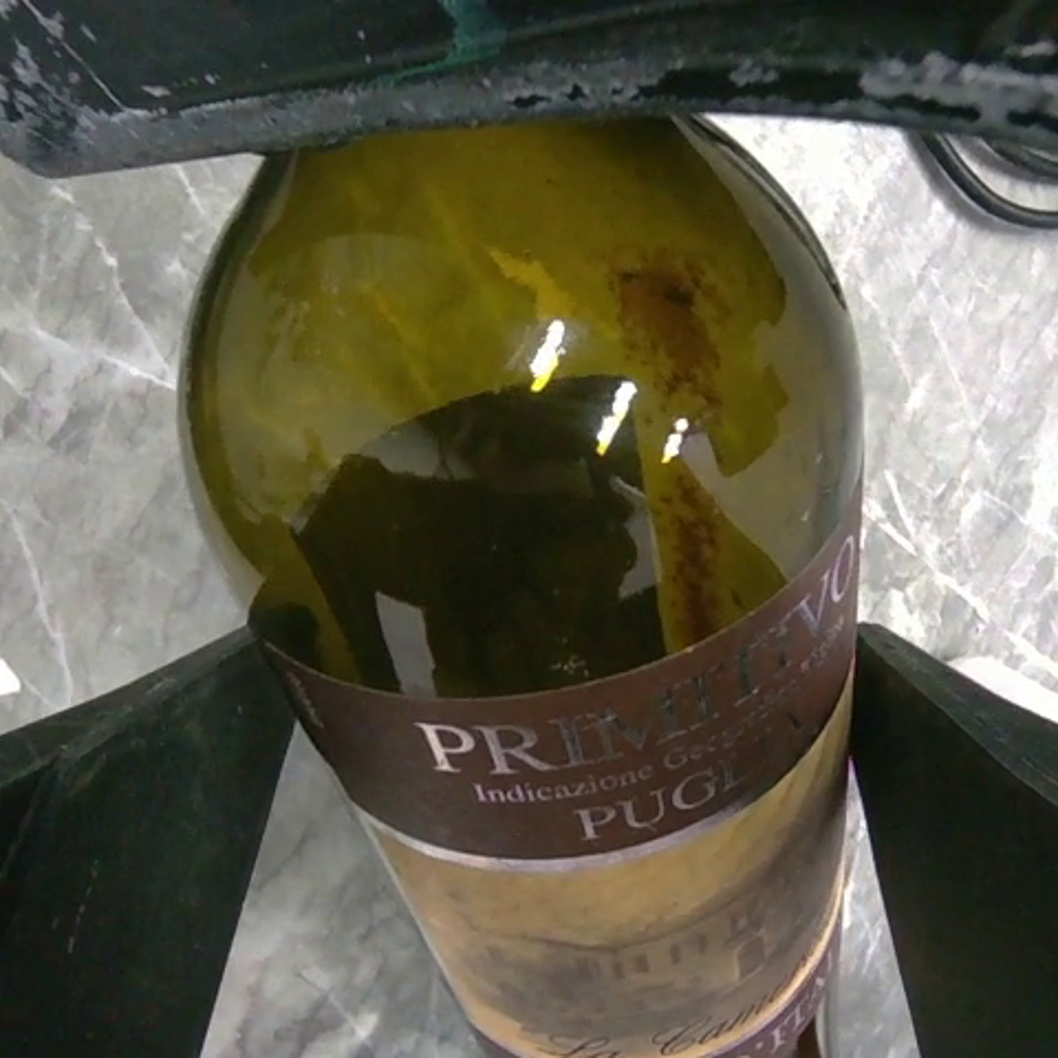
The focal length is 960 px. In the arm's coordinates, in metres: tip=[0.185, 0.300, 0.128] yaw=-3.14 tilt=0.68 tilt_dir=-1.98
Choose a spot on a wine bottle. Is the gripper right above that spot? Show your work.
Wine bottle: pixel (521, 391)
Spot straight below the gripper: (562, 644)
Offset right in the picture: about -0.019 m
Offset up in the picture: about 0.046 m
Picture right, in the arm's axes = (cos(yaw), sin(yaw)) = (cos(-3.14), sin(-3.14)) = (-1.000, -0.002)
Picture up, in the arm's axes = (-sin(yaw), cos(yaw)) = (0.002, -1.000)
Move = offset right * picture right + offset up * picture up = -0.019 * (-1.000, -0.002) + 0.046 * (0.002, -1.000) = (0.019, -0.046) m
Target = tip + move = (0.185, 0.300) + (0.019, -0.046) = (0.204, 0.254) m
Length of the move = sqrt(0.019^2 + (-0.046)^2) = 0.050 m
Lined up (within 0.02 m)? 0.050 >= 0.02, so no
